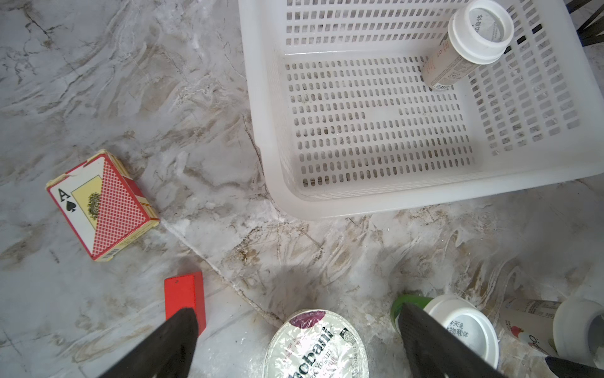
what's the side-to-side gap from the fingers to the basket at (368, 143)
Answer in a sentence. The lateral shift required before the jaws line up with the basket at (368, 143) is 9.2 cm to the right.
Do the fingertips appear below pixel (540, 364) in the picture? No.
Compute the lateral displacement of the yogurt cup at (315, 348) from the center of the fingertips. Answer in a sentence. Measured sideways from the fingers, the position of the yogurt cup at (315, 348) is 1.5 cm to the right.
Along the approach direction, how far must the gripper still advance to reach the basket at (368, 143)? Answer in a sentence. The fingertips would come level with the basket at (368, 143) after a forward move of 21.8 cm.
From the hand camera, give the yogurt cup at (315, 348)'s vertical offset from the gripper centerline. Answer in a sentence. Relative to where the jaws point in the wrist view, the yogurt cup at (315, 348) is 11.0 cm down.
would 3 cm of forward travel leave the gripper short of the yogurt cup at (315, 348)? yes
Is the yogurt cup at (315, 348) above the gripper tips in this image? No.
